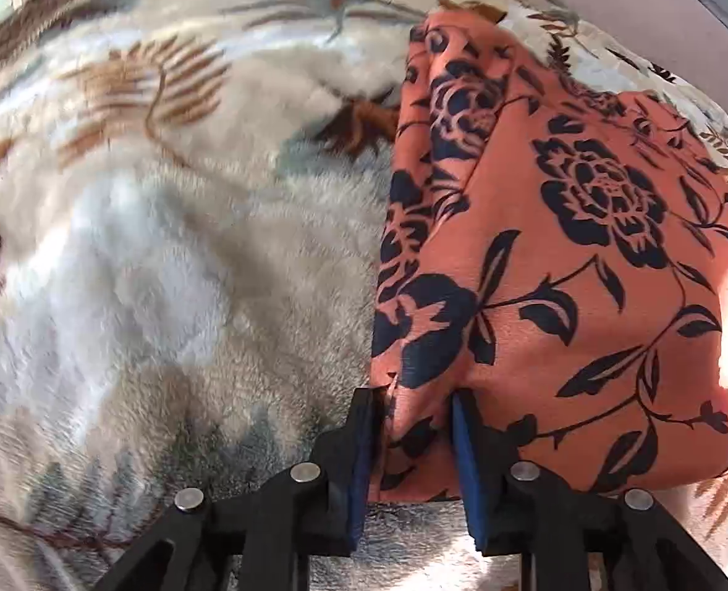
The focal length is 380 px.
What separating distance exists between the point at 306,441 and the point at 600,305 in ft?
0.356

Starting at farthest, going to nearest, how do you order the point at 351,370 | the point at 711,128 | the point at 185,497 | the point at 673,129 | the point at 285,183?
1. the point at 711,128
2. the point at 673,129
3. the point at 285,183
4. the point at 351,370
5. the point at 185,497

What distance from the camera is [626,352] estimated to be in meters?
0.111

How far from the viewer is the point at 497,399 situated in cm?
10.5

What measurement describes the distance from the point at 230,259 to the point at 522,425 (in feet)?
0.365

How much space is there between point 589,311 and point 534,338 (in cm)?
2.5

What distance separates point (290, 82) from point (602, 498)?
8.86 inches

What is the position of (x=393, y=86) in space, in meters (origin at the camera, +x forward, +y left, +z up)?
(0.210, -0.015, 0.130)

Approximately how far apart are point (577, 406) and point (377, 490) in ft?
0.222

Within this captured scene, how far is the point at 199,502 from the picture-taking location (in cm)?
6.6

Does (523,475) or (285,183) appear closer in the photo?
(523,475)

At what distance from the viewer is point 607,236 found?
12.6cm

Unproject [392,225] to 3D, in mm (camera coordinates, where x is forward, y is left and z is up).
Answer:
(141, -10, 26)

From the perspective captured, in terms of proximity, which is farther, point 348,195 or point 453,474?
point 348,195

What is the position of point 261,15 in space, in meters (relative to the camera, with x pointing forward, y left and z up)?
(0.231, 0.087, 0.219)

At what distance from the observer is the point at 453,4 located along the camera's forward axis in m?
0.271

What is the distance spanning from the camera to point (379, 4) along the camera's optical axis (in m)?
0.271

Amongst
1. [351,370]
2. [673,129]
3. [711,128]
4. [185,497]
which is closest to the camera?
[185,497]

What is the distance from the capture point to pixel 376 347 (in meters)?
0.119

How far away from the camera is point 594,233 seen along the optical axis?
4.93 inches

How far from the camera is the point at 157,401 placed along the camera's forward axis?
10.2cm

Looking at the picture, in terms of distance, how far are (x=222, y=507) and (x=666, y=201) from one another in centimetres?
22.1

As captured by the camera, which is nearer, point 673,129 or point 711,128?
point 673,129
